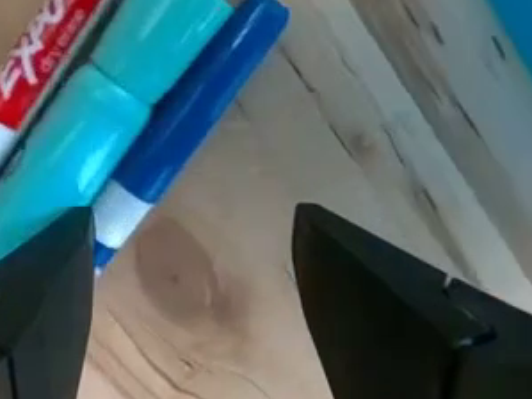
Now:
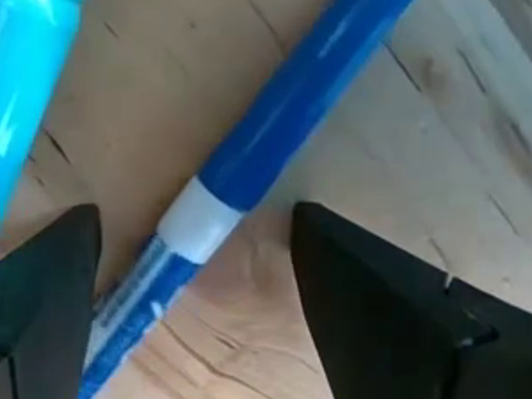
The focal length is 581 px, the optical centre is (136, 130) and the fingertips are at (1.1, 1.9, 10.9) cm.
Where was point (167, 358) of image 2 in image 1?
[135, 374]
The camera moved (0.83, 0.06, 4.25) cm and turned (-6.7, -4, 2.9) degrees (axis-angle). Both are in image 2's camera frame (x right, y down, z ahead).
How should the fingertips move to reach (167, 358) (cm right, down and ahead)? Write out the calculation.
Match in image 1: (135, 374)
Lens distortion: small
Corrected for the turn = (135, 374) rotated by (6.7, 4, -2.9) degrees = (185, 297)
Disparity in y = 297 − 358 = -61 px
Pixels from centre = 297 − 130 = 167 px
Depth = (focal length × move down − pixels from centre × move ahead) / disparity = (581 × 0.06 − 167 × 4.25) / (-61) = (34.86 − 709.75) / (-61) = -674.89 / (-61) = 11.1 cm
Right of the camera = (x − centre x) × depth / focal length = (167 − 136) × 11.1 / 581 = 0.6 cm
Down from the camera = (y − centre y) × depth / focal length = (358 − 130) × 11.1 / 581 = 4.4 cm
From the fingertips = (right, down, depth) − fingertips = (0.6, 4.4, 11.1) − (1.1, 1.9, 10.9) = (-0.5, 2.5, 0.2) cm
Would the fingertips close on that exact spot? no
